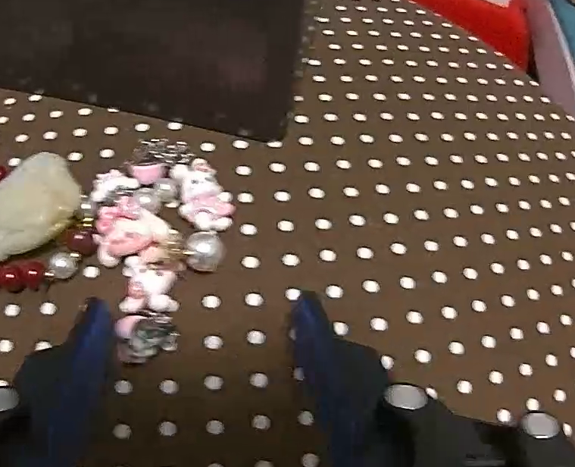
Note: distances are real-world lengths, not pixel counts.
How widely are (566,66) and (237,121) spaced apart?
0.989 m

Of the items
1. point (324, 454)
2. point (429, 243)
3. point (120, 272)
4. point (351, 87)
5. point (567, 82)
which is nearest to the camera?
point (324, 454)

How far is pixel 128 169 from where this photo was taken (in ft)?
0.482

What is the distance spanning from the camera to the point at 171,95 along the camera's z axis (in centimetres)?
15.7

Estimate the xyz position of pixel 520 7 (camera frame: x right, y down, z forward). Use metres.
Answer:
(0.692, -0.605, 1.099)

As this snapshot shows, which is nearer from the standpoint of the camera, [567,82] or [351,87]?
[351,87]

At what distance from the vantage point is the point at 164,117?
0.167 meters

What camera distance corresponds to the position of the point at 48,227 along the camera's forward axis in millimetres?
124

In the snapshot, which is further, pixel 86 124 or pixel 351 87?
pixel 351 87

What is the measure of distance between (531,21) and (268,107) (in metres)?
1.316

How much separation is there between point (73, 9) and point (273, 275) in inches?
4.27

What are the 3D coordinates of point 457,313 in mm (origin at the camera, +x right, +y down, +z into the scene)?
(54, 25, 140)

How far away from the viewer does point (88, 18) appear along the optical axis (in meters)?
0.133

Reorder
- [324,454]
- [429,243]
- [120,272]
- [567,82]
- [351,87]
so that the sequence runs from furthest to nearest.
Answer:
[567,82] > [351,87] > [429,243] > [120,272] > [324,454]

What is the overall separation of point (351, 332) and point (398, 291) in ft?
0.068

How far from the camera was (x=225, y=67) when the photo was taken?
0.143 meters

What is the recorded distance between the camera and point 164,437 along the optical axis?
0.109 metres

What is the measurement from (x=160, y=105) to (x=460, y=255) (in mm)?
118

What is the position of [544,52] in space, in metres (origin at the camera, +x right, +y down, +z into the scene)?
(0.668, -0.425, 0.990)

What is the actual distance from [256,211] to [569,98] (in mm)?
931

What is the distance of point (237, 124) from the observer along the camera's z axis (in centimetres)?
16.3

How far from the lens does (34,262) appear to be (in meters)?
0.123

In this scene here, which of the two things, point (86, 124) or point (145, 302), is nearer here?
point (145, 302)
